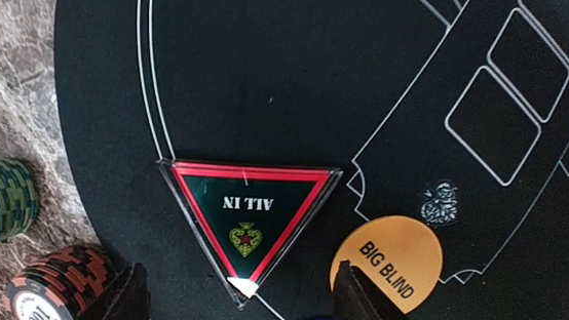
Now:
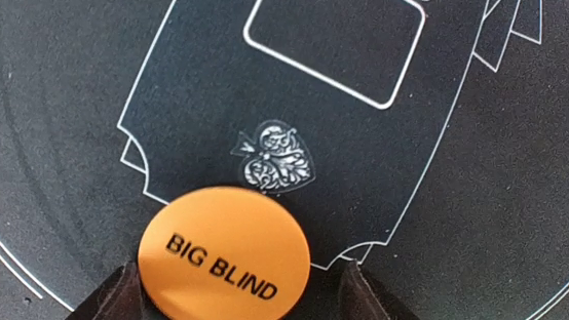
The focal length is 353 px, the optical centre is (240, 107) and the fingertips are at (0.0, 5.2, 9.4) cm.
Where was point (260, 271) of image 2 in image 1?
[408, 277]
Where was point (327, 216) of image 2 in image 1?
[457, 247]
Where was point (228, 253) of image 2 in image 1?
[395, 261]
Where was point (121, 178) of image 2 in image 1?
[342, 197]
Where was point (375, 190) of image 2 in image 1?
[486, 236]
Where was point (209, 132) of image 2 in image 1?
[408, 179]
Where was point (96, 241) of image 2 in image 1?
[312, 233]
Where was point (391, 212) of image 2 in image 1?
[490, 253]
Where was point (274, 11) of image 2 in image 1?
[464, 111]
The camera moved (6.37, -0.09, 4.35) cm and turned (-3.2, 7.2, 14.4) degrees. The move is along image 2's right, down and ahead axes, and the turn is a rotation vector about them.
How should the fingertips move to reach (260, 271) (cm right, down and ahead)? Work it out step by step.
Match in image 1: (408, 277)
Lens distortion: too large to triangulate
Depth by eye ≈ 9.1 cm
Right of the camera ≈ 0.6 cm
Down from the camera ≈ 4.6 cm
Offset = (right, down, depth) - fingertips = (0.6, 4.6, 9.1) - (0.0, 5.2, 9.4) = (0.6, -0.6, -0.3) cm
Between the fingers? yes
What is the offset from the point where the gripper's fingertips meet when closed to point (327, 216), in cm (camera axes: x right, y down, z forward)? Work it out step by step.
Match in image 1: (457, 247)
Lens distortion: too large to triangulate
Depth by eye ≈ 9.5 cm
Right of the camera ≈ 2.5 cm
Down from the camera ≈ 3.1 cm
Offset = (right, down, depth) - fingertips = (2.5, 3.1, 9.5) - (0.0, 5.2, 9.4) = (2.5, -2.1, 0.1) cm
Between the fingers? maybe
